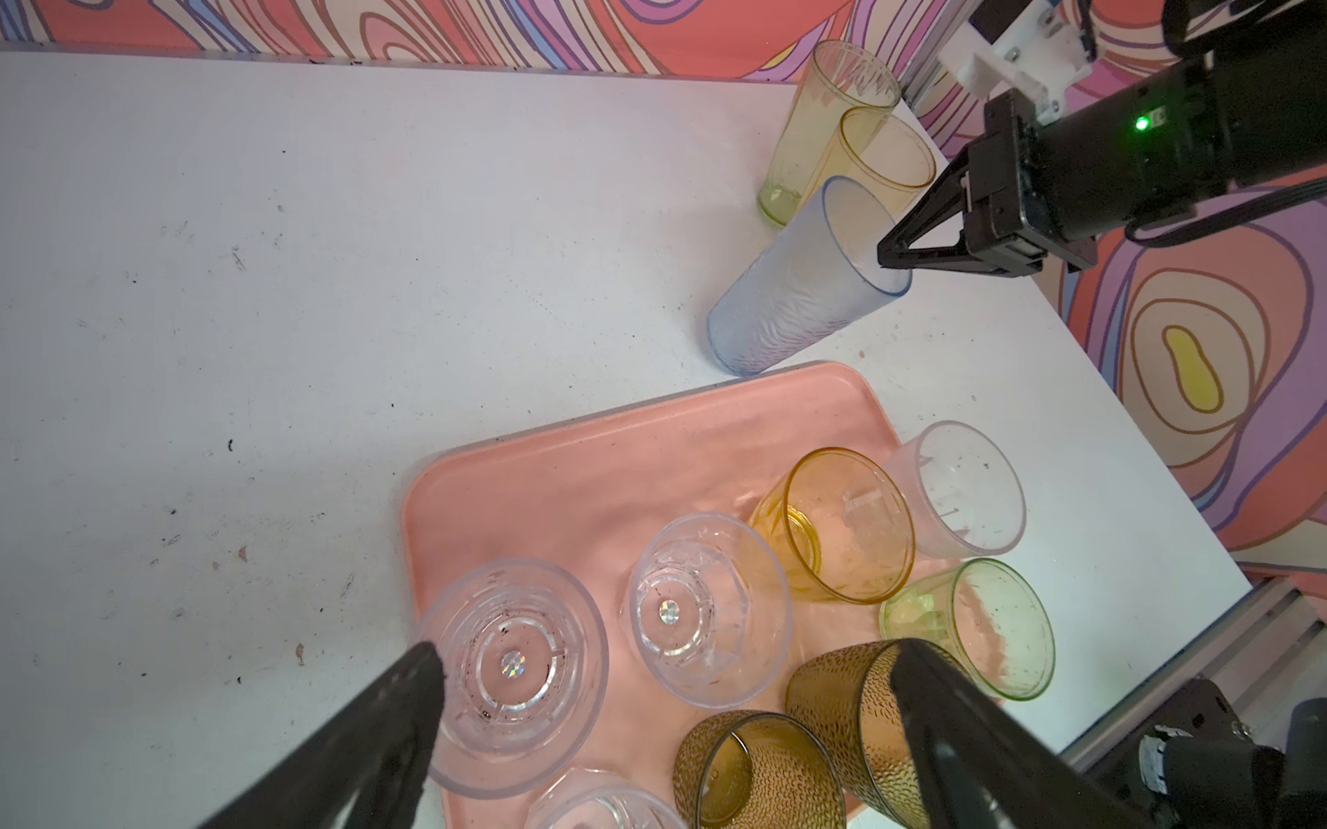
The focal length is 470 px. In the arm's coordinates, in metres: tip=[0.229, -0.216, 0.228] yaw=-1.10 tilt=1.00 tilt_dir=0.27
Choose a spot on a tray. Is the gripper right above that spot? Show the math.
Tray: at (575, 445)
Spot straight below the gripper: (563, 677)
Error right in the picture ≈ -0.005 m (measured in the arm's xy plane; from this camera angle, the point appears right of the landing spot)
Error up in the picture ≈ 0.136 m
Picture right, in the arm's axes = (cos(yaw), sin(yaw)) = (cos(-1.10), sin(-1.10)) = (0.454, -0.891)
Picture up, in the arm's axes = (-sin(yaw), cos(yaw)) = (0.891, 0.454)
Move = error right × picture right + error up × picture up = -0.005 × (0.454, -0.891) + 0.136 × (0.891, 0.454) = (0.119, 0.066) m
New position = tip + move = (0.229, -0.216) + (0.119, 0.066) = (0.348, -0.150) m
Length of the move = √(0.119² + 0.066²) = 0.136 m
Lined up (within 0.02 m)? 0.136 ≥ 0.02, so no
